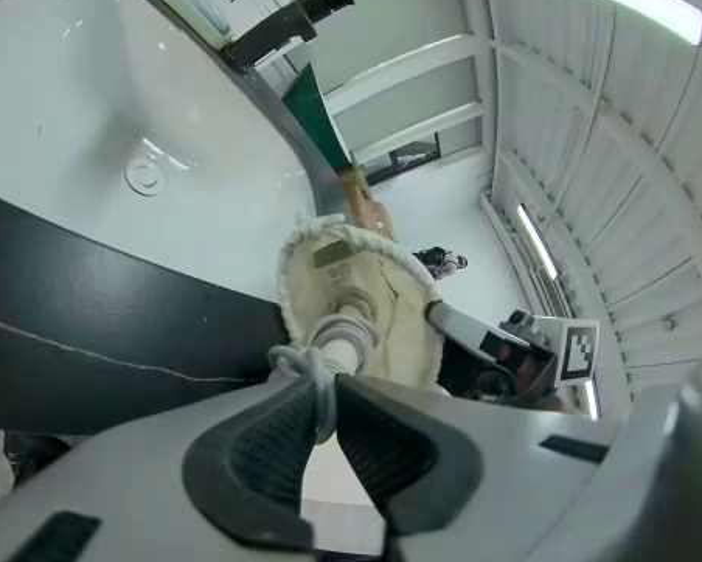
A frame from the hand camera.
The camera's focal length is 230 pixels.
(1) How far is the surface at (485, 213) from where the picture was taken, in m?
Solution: 4.410
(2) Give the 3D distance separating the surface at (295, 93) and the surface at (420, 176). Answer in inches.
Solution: 98.1
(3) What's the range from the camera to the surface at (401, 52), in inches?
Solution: 76.7
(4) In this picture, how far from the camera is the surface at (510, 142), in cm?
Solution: 288.6
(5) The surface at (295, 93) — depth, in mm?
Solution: 1747
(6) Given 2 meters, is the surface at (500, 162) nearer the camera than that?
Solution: no
